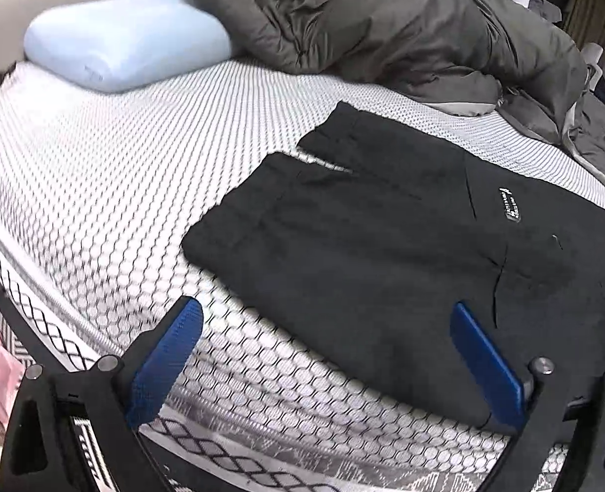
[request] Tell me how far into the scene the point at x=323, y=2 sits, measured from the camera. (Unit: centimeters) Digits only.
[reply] 52.7
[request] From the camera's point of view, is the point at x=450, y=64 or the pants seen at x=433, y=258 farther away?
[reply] point at x=450, y=64
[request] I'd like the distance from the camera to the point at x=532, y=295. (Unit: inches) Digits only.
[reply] 8.7
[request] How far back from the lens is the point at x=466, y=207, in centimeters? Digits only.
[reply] 31.6
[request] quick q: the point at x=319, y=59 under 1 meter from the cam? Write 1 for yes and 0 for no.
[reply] 1
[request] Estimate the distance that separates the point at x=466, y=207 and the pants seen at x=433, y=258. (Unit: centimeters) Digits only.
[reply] 12.7
